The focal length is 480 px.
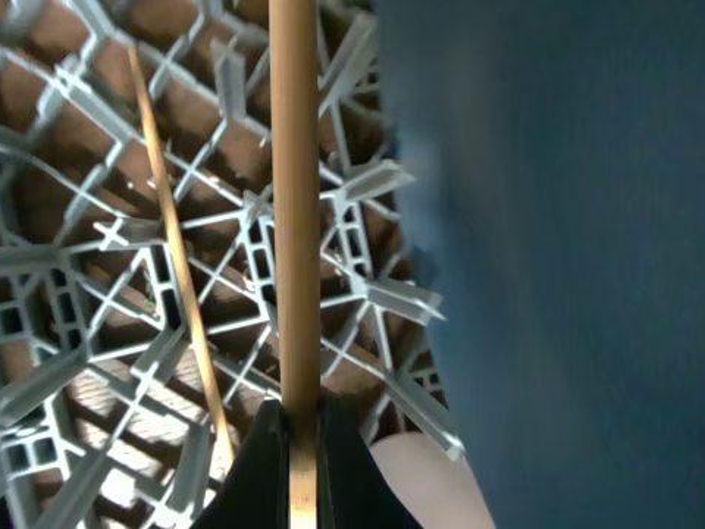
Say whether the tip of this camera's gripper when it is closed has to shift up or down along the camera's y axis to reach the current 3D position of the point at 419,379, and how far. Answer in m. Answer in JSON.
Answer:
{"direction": "down", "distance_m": 0.029}

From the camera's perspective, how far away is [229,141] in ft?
0.800

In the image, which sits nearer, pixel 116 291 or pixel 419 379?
pixel 116 291

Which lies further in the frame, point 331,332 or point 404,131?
point 331,332

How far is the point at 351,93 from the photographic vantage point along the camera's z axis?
0.248 m

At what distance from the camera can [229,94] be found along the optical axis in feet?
0.641

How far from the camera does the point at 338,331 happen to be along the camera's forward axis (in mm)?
259

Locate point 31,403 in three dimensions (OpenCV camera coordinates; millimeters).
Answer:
(-123, 53, 171)

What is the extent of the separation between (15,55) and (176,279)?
0.439 feet

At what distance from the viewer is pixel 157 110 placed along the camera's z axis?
0.237 meters

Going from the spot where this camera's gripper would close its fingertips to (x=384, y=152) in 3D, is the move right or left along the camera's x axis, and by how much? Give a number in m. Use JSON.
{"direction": "right", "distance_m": 0.026}

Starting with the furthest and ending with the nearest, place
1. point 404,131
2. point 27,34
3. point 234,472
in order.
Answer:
point 27,34 > point 404,131 > point 234,472

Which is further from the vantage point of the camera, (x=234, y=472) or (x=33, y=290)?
(x=33, y=290)

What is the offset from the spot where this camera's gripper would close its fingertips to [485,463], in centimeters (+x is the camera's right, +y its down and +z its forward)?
(5.7, 3.8, 8.3)

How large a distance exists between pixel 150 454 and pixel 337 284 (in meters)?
0.137

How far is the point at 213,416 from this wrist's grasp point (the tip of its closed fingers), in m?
0.169

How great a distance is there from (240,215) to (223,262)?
2.5 centimetres

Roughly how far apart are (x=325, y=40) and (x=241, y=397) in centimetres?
19.4

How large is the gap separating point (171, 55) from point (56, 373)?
0.161m

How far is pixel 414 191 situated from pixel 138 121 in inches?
5.62

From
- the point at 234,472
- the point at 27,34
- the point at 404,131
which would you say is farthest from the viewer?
the point at 27,34

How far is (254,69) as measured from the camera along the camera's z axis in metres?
0.238

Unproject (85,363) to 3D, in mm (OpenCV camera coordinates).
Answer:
(-134, 50, 226)

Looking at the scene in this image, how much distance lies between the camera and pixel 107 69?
0.748 feet

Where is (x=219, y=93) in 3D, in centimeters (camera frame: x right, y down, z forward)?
(-5.6, -7.1, 19.3)

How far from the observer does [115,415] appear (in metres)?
0.242

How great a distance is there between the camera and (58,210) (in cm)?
22.7
